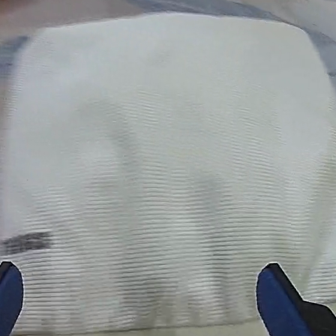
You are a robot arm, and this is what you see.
Question: which is nearer, the surface at 173,40 or the surface at 237,269
Return JSON.
Answer: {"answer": "surface at 237,269"}

Question: distance camera the white sweater at 186,165
Give it in cm. Return JSON.
Answer: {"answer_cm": 22.9}

Question: In this picture, how far from the camera is the surface at 18,180? Give it in cm. Return JSON.
Answer: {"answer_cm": 23.4}

Question: Estimate depth: the surface at 251,303. Give it in cm. Return JSON.
Answer: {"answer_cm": 21.0}

Question: Find the depth of the surface at 168,318. Give it in cm. Return JSON.
Answer: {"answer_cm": 20.1}

